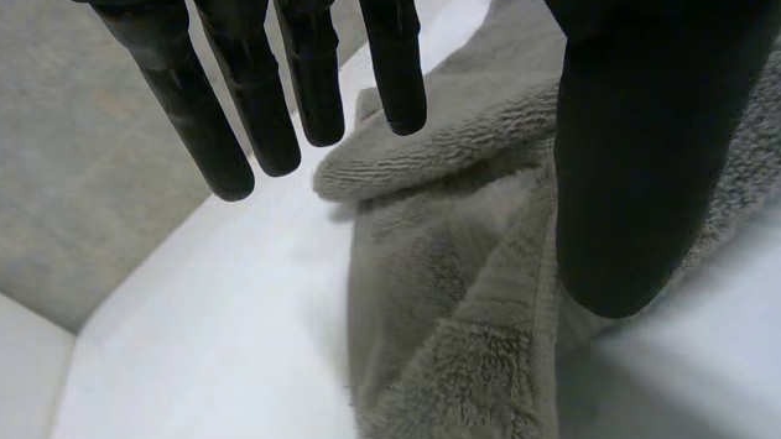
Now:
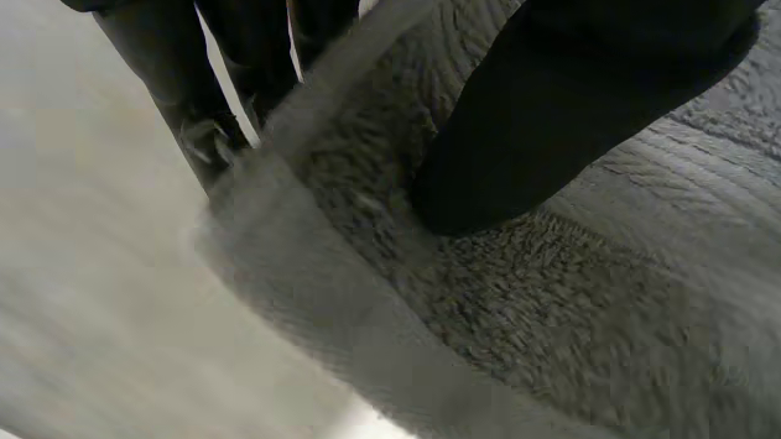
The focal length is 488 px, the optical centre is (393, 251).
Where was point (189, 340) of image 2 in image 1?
[43, 148]
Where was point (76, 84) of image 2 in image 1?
out of view
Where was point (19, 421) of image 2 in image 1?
out of view
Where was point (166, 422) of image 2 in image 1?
[17, 225]
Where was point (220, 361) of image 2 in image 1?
[77, 174]
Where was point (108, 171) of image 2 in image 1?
out of view
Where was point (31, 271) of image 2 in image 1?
out of view
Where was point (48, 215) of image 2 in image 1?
out of view
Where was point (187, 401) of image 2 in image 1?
[40, 208]
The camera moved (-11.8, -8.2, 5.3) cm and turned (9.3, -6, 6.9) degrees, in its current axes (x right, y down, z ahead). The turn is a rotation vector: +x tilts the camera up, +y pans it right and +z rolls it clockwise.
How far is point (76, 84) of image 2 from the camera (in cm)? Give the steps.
In image 1: out of view, so can't triangulate
Depth ≈ 48.4 cm
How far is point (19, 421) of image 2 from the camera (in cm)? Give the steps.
In image 1: out of view, so can't triangulate
Depth ≈ 50.0 cm
